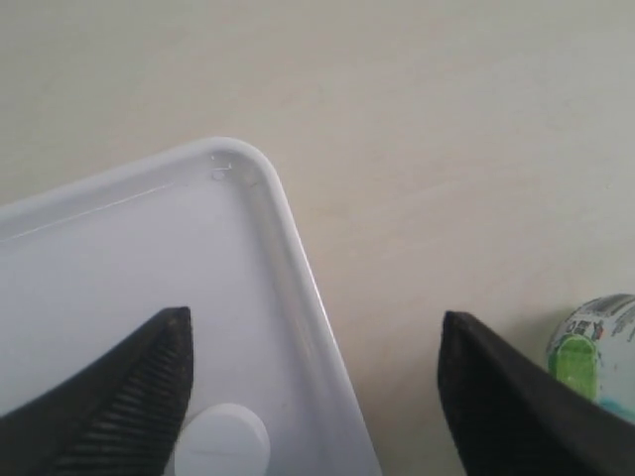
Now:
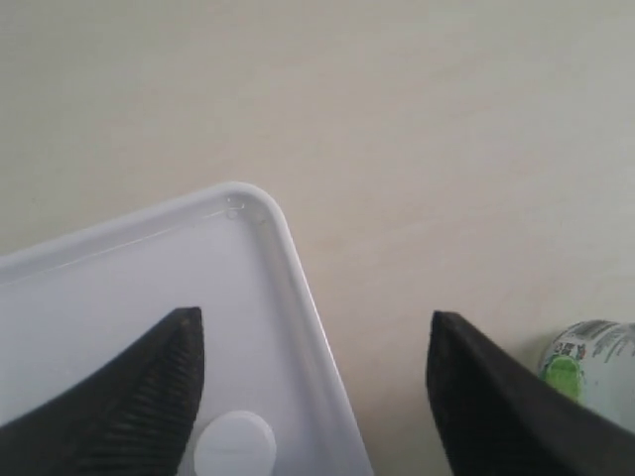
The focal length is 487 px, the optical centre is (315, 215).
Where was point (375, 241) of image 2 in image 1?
[386, 208]
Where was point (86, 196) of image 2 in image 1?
[46, 153]
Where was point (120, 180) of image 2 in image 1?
[85, 135]
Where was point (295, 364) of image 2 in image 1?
[292, 350]
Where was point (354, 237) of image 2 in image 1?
[361, 203]
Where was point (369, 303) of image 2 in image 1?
[378, 281]
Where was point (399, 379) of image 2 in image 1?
[411, 367]
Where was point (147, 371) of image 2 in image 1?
on the gripper
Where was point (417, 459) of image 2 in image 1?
[431, 457]
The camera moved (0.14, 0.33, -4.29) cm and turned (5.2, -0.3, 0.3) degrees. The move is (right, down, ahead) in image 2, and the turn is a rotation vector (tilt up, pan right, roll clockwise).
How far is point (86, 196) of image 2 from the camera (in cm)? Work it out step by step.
In image 1: (46, 153)
Lens distortion: small
Corrected for the turn = (46, 153) rotated by (-5.2, 0.3, -0.3) degrees = (51, 199)
Parallax in x = 51 − 86 = -35 px
Pixels from centre = 51 − 315 = -264 px
Depth = (focal length × move right − pixels from centre × move ahead) / parallax = (487 × 0.14 − (-264) × (-4.29)) / (-35) = (68.18 − 1132.56) / (-35) = -1064.38 / (-35) = 30.4 cm
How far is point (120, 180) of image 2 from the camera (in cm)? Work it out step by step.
In image 1: (85, 135)
Lens distortion: small
Corrected for the turn = (85, 135) rotated by (-5.2, 0.3, -0.3) degrees = (90, 181)
Parallax in x = 90 − 120 = -30 px
Pixels from centre = 90 − 315 = -225 px
Depth = (focal length × move right − pixels from centre × move ahead) / parallax = (487 × 0.14 − (-225) × (-4.29)) / (-30) = (68.18 − 965.25) / (-30) = -897.07 / (-30) = 29.9 cm
